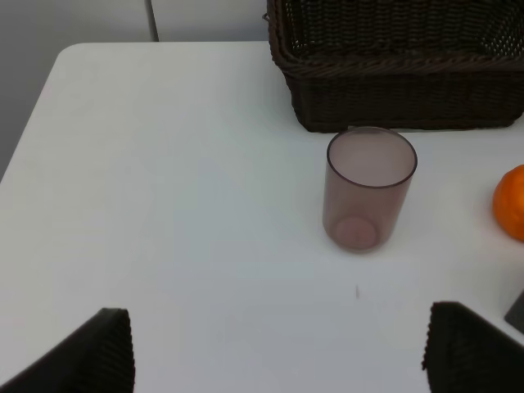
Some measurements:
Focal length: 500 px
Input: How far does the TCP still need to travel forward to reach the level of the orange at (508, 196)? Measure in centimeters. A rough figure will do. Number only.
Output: 30
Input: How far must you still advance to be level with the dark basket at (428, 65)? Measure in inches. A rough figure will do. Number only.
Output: 14
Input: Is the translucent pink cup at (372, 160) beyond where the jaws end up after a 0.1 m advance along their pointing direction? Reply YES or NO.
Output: YES.
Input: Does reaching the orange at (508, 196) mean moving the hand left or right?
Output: right
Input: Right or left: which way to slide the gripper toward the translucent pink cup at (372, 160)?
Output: right
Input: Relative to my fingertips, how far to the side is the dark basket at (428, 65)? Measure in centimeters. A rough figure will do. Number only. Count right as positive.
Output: 15
